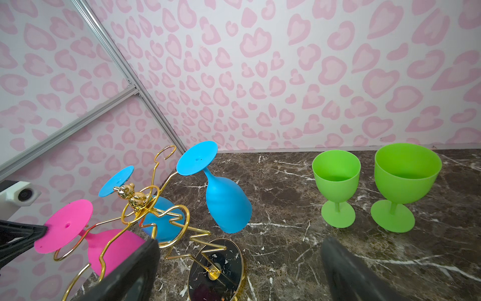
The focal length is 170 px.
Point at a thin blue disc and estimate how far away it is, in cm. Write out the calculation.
Position in the image: (196, 159)
Opposite edges: (178, 171), (216, 144)
Size in pixels = √((216 - 178)² + (171 - 144)²) = 47 px
True size ≈ 7.5 cm
Depth = focal length × true size / size in pixels = 170 × 7.5 / 47 = 27.1 cm
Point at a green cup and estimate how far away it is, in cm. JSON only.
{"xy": [336, 165], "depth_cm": 37.1}
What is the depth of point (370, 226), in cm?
38.2
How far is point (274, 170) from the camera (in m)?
0.614
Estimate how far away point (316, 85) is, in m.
0.506
